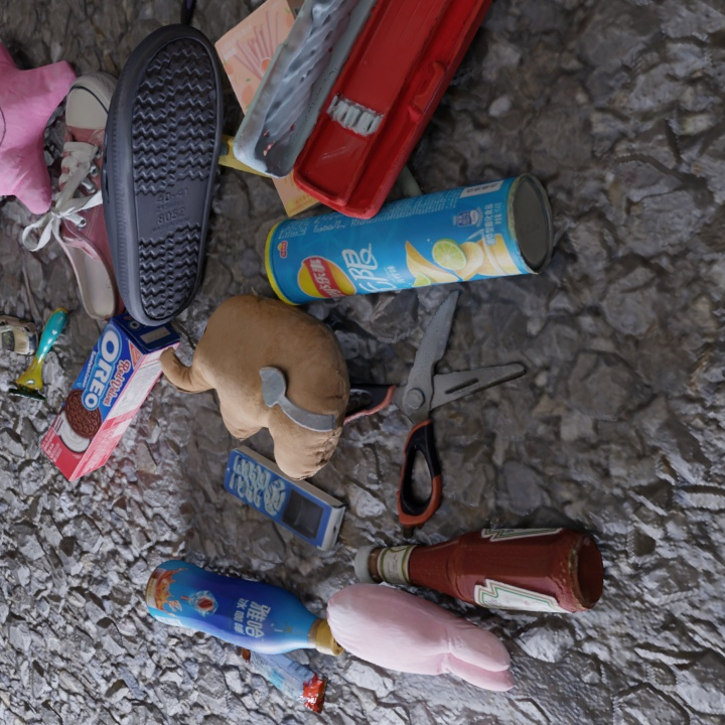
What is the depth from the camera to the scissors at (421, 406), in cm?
76.2
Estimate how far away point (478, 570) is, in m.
0.70
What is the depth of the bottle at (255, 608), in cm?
89.2
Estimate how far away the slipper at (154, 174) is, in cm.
80.9
